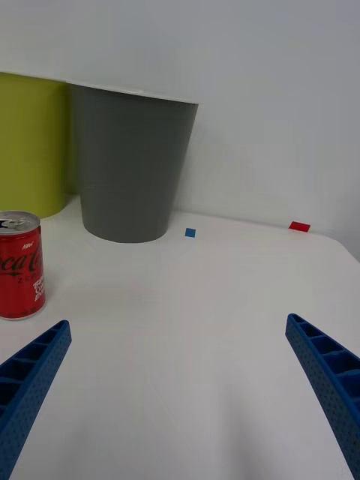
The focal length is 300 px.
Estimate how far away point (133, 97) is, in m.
0.371
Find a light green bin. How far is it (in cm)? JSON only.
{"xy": [31, 142], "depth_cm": 44.9}
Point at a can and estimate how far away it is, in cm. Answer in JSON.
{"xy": [21, 266], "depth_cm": 27.8}
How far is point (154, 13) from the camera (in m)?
0.498
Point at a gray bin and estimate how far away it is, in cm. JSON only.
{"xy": [127, 172], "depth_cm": 43.1}
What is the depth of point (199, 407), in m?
0.251
